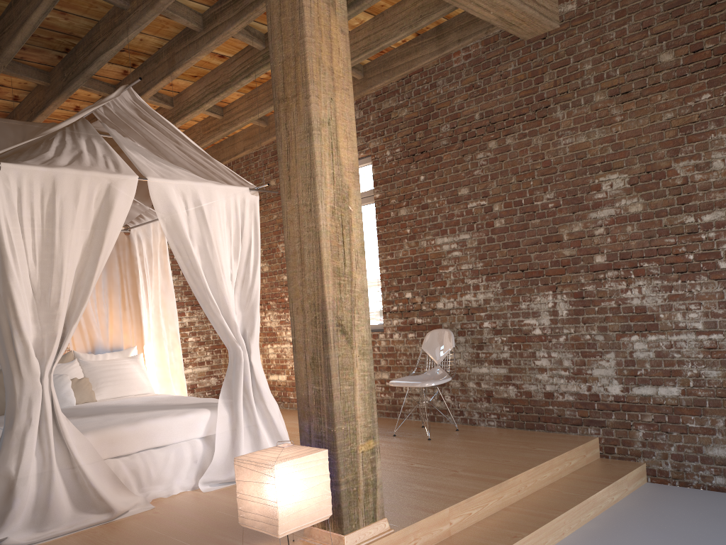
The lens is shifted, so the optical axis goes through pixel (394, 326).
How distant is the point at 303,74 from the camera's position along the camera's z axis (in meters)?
2.92

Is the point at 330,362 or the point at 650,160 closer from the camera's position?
the point at 330,362

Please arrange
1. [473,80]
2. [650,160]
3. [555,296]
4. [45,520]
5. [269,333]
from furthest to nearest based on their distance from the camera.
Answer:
[269,333], [473,80], [555,296], [650,160], [45,520]

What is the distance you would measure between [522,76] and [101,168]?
10.7ft

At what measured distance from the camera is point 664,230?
440cm

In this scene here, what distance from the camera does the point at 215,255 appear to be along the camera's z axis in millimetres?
4406

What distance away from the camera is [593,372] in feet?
15.9

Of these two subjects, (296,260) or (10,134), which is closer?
(296,260)

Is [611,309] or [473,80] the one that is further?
[473,80]

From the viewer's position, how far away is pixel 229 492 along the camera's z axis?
4099 millimetres

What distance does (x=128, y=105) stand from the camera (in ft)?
13.8

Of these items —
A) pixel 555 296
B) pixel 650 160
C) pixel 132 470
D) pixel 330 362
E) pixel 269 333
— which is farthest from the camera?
pixel 269 333

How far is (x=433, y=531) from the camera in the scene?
337 cm

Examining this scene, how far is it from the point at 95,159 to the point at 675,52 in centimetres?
392

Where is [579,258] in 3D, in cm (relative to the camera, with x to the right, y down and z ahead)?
(144, -53, 485)

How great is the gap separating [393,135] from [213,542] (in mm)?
4202

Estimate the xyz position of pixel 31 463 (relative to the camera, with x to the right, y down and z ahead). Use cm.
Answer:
(-201, 76, 347)

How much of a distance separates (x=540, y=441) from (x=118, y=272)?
4325mm

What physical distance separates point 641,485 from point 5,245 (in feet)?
14.4

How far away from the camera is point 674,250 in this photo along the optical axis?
4365mm

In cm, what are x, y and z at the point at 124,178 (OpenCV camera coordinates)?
(-171, -93, 394)

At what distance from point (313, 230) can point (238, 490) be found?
1249mm

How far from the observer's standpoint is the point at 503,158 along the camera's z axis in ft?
17.2
